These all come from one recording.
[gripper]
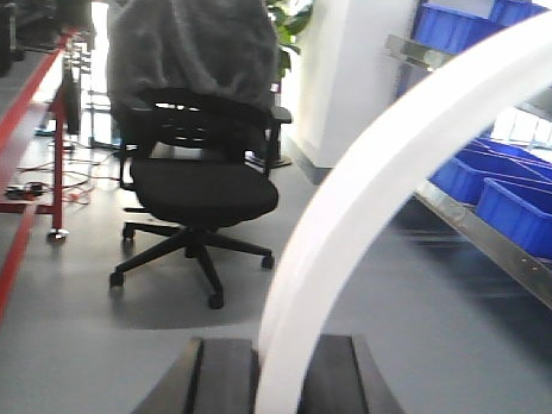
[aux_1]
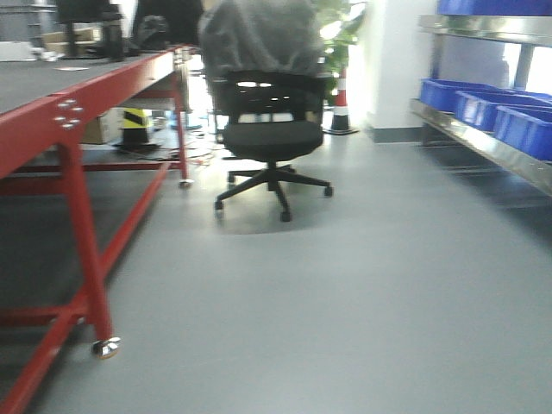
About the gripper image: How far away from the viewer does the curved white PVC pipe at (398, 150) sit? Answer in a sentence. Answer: Looking through the camera, the curved white PVC pipe at (398, 150) is about 0.08 m away.
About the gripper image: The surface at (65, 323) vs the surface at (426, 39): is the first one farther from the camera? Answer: no
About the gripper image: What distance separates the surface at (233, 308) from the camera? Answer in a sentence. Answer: From the lens, the surface at (233, 308) is about 2.04 m away.
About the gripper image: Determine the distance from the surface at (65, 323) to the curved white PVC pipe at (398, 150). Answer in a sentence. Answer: The distance separating the surface at (65, 323) and the curved white PVC pipe at (398, 150) is roughly 1.92 m.
